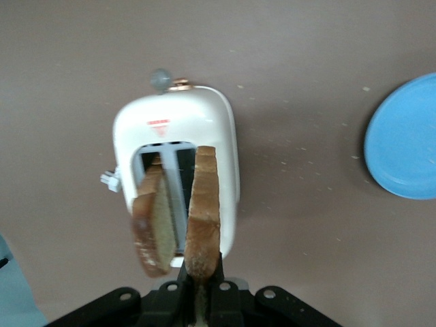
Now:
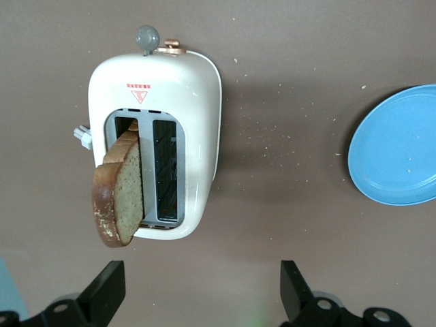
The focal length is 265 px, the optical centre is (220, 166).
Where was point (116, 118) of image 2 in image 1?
[141, 154]
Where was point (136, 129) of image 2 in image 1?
[159, 162]
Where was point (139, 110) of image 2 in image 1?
[161, 144]
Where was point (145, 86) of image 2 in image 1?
[164, 121]
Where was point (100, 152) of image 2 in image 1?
[130, 189]
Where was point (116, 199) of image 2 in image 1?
[153, 228]
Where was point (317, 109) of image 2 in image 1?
[326, 117]
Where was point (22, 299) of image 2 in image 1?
out of view
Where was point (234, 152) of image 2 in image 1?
[253, 172]
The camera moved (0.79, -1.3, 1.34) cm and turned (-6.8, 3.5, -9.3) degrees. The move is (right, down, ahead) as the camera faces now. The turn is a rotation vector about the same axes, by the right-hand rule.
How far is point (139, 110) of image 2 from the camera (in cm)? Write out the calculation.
Match in image 1: (161, 144)
Lens distortion: small
Corrected for the turn = (161, 144) rotated by (6.8, -3.5, 9.3) degrees = (150, 100)
Parallax in x = 150 - 139 = 11 px
Pixels from centre = 150 - 220 = -70 px
Depth = (focal length * move right - pixels from centre * move ahead) / parallax = (265 * 0.79 - (-70) * 1.34) / 11 = (209.35 - (-93.8)) / 11 = 303.15 / 11 = 27.6 cm
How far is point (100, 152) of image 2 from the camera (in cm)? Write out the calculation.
Match in image 1: (130, 189)
Lens distortion: small
Corrected for the turn = (130, 189) rotated by (6.8, -3.5, 9.3) degrees = (112, 141)
Parallax in x = 112 - 100 = 12 px
Pixels from centre = 112 - 220 = -108 px
Depth = (focal length * move right - pixels from centre * move ahead) / parallax = (265 * 0.79 - (-108) * 1.34) / 12 = (209.35 - (-144.72)) / 12 = 354.07 / 12 = 29.5 cm
